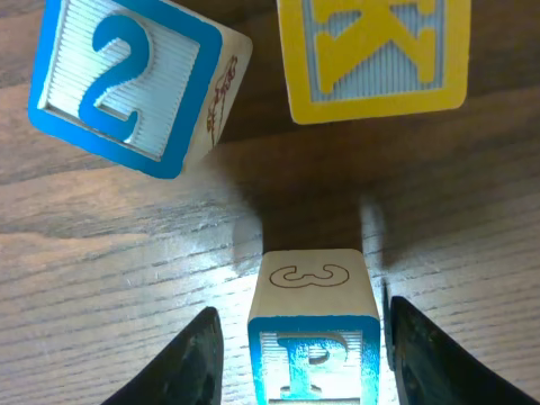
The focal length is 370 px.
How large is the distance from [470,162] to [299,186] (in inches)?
1.80

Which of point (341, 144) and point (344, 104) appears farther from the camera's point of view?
point (341, 144)

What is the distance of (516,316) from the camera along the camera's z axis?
108 mm

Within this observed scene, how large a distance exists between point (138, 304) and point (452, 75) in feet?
0.36

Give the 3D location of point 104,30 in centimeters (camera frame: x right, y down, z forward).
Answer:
(-2.8, -2.9, 6.2)

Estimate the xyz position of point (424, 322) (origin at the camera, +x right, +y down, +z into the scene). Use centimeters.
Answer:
(3.3, 2.6, 7.6)

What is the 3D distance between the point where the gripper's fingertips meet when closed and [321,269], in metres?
0.02

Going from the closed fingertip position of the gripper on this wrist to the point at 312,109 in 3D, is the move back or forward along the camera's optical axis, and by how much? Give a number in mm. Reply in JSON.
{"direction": "back", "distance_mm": 32}

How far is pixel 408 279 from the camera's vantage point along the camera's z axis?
0.11 meters

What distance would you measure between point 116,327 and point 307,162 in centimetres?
8.5

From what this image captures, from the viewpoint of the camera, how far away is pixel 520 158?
0.297 ft

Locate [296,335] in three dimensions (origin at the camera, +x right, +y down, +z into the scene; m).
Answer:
(0.006, 0.029, 0.079)

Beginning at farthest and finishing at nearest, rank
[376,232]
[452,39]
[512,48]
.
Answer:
[376,232] → [512,48] → [452,39]

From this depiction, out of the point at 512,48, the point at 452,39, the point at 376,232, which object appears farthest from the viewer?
the point at 376,232

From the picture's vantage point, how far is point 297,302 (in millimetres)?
82

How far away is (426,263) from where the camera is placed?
0.10 m

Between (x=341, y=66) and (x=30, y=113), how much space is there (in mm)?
56

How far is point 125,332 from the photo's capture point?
0.412 feet

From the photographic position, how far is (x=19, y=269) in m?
0.12

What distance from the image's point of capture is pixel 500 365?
115 mm

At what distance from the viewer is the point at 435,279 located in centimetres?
10.6

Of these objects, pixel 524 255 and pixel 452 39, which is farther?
pixel 524 255

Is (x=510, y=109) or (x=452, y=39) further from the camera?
(x=510, y=109)

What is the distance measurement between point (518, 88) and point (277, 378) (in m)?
0.09

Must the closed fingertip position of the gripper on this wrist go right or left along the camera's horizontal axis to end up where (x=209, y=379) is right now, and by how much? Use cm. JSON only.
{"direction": "left", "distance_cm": 2.0}

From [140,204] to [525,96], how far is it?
10.6 cm

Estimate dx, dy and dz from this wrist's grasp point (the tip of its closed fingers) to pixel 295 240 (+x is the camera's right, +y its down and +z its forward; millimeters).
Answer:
(1, -24, 11)
